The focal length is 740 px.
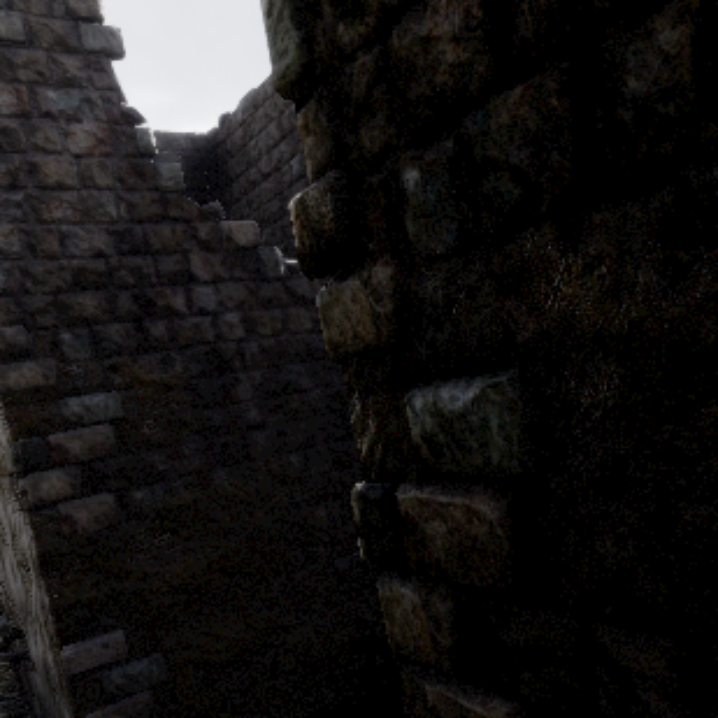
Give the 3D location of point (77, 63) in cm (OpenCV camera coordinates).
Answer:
(-337, -357, 1015)

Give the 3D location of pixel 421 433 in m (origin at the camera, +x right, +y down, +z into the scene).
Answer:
(0.25, 0.29, 2.81)

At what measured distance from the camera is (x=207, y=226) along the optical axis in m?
10.7

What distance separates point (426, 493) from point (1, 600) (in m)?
13.1

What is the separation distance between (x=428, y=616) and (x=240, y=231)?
28.3 feet

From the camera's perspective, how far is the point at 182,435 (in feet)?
33.2

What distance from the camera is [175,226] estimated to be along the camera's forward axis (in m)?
10.5

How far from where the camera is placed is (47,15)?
33.0ft

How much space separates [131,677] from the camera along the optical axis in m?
9.32

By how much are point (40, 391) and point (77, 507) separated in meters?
1.44

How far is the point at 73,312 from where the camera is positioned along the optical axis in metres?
9.68

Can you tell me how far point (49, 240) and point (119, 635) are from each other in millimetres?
4864

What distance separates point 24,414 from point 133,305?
1.87 m

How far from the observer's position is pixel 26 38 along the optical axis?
989 cm

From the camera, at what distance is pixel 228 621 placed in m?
10.1

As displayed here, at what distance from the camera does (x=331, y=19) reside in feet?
10.0

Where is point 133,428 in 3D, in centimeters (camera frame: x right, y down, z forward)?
(-278, 94, 983)
